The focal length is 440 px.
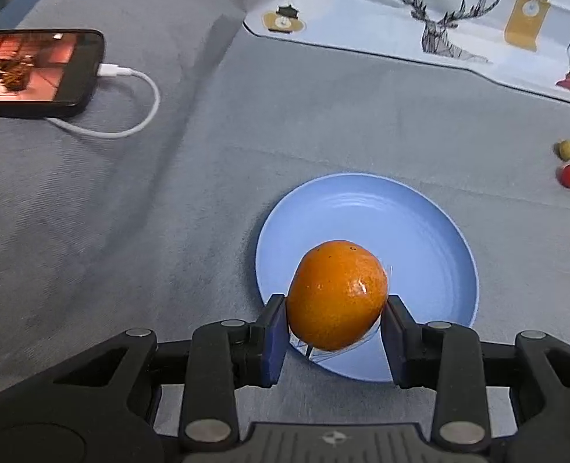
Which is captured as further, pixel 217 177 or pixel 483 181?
pixel 483 181

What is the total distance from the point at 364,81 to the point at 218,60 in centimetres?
18.5

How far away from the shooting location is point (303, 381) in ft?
1.076

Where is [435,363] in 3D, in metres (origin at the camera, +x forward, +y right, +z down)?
(0.095, 0.035, 0.032)

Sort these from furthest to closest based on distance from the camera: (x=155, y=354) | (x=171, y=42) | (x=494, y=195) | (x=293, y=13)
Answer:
(x=293, y=13)
(x=494, y=195)
(x=171, y=42)
(x=155, y=354)

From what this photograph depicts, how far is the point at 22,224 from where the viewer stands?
0.216m

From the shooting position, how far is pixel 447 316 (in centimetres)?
35.6

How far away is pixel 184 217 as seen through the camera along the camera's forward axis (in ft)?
1.269

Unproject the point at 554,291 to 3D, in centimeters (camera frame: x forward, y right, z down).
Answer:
(38.8, 27.9, 6.8)

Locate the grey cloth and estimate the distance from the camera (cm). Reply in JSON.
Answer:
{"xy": [59, 218], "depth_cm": 23.8}

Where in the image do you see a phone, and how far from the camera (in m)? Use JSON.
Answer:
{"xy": [0, 72], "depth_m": 0.231}

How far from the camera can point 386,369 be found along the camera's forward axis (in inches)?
12.84

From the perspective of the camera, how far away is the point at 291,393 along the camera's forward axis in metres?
0.322

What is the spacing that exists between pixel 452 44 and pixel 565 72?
212 mm

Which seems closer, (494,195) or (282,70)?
(494,195)

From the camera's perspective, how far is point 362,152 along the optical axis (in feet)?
1.502

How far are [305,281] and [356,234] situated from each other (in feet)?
0.862

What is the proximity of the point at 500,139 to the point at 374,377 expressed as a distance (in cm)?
35.2

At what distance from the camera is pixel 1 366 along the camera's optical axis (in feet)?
0.623

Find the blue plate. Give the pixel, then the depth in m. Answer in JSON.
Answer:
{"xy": [408, 218], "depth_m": 0.404}
